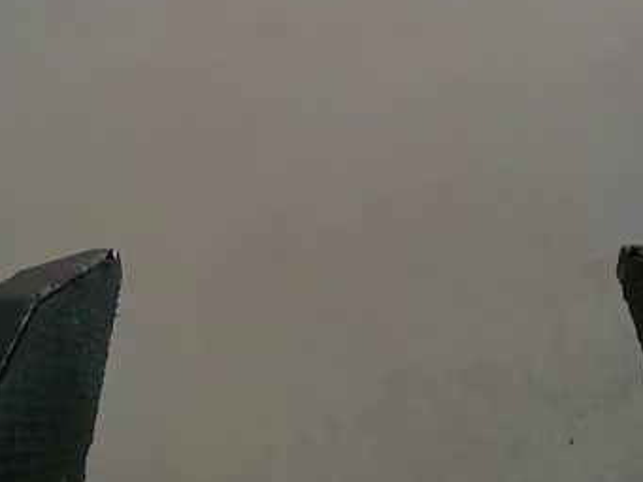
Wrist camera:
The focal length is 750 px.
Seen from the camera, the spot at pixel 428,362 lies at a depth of 218 mm.
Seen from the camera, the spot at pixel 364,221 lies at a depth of 267 mm.
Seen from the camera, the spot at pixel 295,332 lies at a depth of 228 mm.
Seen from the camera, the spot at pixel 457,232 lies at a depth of 261 mm.
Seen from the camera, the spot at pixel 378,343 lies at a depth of 224 mm.
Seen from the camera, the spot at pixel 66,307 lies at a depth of 83 mm.
